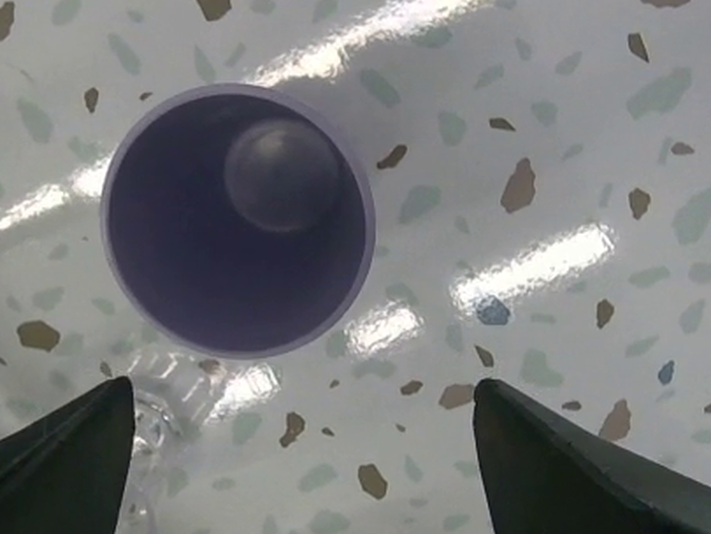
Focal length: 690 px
Tell me how far into the scene the surface at (76, 53) sits, measured from the camera.
28.3 cm.
How much is the distance from the lavender cup at pixel (237, 220) to the surface at (244, 396)?
Roughly 8.5 cm in a straight line.
